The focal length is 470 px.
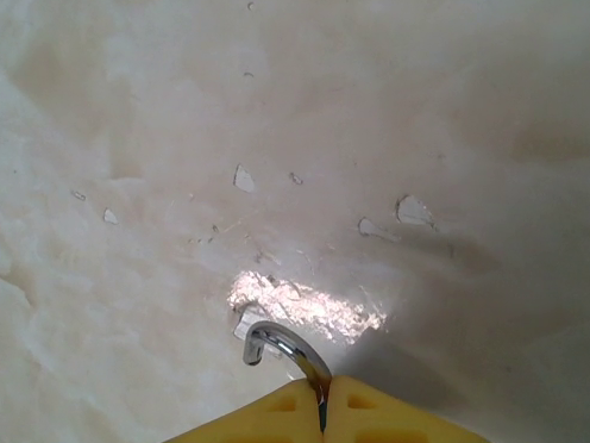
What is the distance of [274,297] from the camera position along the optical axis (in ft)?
0.424

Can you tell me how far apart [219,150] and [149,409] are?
0.300ft

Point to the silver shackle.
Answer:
(281,345)

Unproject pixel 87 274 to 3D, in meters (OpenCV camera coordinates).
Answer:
(-0.072, 0.018, 0.165)

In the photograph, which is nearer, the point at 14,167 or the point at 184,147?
the point at 184,147

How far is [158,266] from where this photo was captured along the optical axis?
0.487 feet

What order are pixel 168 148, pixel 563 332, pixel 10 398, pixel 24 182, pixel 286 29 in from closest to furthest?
1. pixel 563 332
2. pixel 286 29
3. pixel 168 148
4. pixel 24 182
5. pixel 10 398

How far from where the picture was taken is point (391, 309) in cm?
11.3

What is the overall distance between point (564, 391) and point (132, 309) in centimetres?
12.7

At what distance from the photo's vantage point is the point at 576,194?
0.300 ft

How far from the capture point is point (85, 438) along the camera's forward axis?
6.99 inches

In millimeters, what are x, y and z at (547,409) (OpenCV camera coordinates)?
(55, 41, 98)

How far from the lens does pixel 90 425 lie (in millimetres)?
175

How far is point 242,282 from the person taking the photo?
5.27 inches

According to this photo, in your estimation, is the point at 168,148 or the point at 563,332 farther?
the point at 168,148

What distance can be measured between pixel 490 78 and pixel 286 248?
0.064 meters

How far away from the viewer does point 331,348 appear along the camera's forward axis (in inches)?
4.82

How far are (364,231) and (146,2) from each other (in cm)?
9.3
